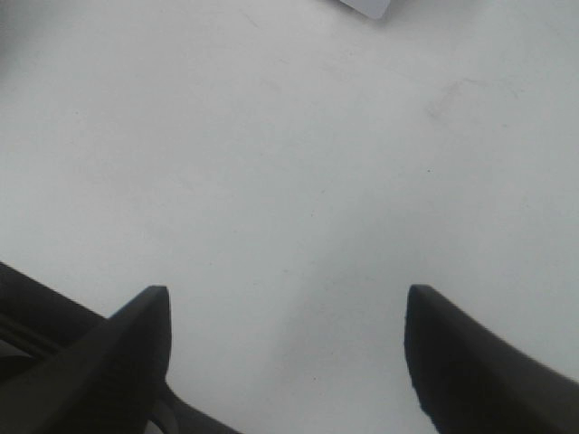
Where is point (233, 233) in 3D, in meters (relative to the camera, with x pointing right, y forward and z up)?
(-0.043, 0.351, -0.027)

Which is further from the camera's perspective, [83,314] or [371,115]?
[371,115]

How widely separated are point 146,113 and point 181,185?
0.214 ft

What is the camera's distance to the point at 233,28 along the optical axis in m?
0.39

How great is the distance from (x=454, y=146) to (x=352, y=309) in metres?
0.17

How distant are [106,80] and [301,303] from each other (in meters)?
0.23

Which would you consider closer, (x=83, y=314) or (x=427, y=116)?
(x=83, y=314)

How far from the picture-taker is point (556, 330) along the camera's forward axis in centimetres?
37.0

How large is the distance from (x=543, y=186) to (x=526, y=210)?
0.093ft

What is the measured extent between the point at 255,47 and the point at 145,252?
19.2 centimetres

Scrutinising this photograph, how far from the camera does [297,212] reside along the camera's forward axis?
1.184 ft

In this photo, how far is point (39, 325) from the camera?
1.066ft

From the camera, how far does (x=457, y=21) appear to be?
0.42 meters

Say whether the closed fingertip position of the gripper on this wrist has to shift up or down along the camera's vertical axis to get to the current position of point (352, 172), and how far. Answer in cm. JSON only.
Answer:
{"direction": "up", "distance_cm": 5.4}

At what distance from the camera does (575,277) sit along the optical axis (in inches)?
15.04

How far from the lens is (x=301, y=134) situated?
37.5 cm

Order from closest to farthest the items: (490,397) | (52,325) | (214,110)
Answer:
(490,397)
(52,325)
(214,110)

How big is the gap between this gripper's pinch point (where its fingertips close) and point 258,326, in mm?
230

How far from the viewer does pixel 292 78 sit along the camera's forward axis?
38.4cm

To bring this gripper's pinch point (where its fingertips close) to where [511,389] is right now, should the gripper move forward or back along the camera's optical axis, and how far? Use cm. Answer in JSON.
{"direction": "back", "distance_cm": 4.8}

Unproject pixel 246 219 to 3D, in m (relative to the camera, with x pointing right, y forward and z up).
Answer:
(-0.034, 0.354, -0.015)

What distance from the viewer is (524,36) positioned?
0.42 meters

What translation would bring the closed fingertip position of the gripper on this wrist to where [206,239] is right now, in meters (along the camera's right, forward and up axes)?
(-0.064, 0.227, 0.001)

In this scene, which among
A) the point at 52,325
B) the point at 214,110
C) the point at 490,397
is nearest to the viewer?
the point at 490,397

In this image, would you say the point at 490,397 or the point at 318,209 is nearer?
the point at 490,397

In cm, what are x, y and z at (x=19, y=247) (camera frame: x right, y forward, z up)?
(-19.6, 33.1, -3.5)

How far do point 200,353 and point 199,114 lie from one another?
185 millimetres
